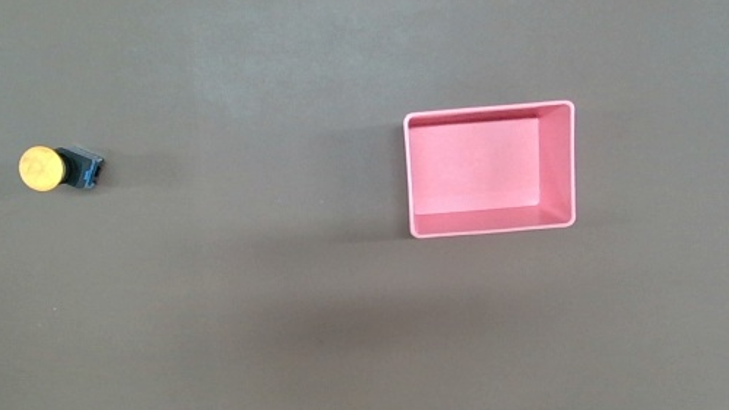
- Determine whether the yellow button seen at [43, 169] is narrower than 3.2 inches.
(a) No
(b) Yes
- b
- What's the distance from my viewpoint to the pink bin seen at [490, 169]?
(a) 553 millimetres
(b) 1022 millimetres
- a
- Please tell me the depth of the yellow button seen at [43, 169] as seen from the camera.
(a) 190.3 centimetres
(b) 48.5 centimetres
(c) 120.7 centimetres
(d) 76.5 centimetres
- b
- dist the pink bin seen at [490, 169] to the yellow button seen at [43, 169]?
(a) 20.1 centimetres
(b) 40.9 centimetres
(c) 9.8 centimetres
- b
